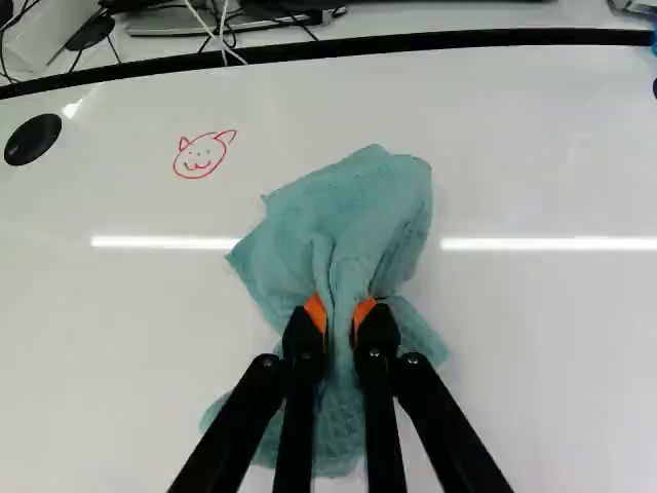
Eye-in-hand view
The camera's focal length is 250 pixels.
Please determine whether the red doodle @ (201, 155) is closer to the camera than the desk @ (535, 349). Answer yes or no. no
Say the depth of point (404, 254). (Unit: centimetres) roughly 17.5 centimetres
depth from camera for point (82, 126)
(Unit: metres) roughly 0.314 metres
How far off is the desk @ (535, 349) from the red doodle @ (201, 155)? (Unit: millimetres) roughly 374 millimetres
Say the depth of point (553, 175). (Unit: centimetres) roughly 23.6 centimetres
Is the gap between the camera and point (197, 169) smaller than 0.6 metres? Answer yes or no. yes
